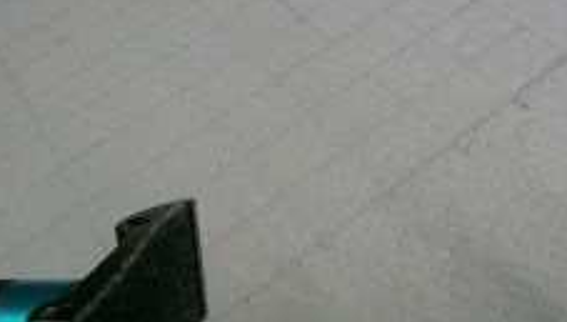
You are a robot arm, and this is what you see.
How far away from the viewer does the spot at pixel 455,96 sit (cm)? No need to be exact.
Approx. 16cm.
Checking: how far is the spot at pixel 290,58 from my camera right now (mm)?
Approx. 187mm.
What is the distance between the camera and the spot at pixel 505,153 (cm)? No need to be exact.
Approx. 14cm.
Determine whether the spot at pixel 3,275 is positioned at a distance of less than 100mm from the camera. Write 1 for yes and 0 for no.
0
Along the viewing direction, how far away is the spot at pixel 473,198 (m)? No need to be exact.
Approx. 0.14m.
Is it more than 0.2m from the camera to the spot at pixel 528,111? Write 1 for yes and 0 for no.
0
